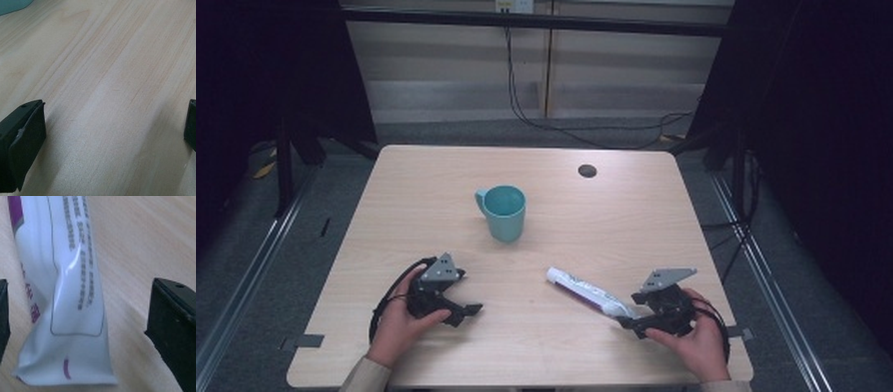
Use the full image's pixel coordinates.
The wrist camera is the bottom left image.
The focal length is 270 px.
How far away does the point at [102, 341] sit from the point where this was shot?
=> 11.0 cm
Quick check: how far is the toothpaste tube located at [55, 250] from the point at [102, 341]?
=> 4.0 cm
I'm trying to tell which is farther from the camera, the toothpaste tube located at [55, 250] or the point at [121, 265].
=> the point at [121, 265]
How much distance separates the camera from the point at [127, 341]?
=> 12.3 cm
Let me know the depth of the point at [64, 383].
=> 9.8 cm
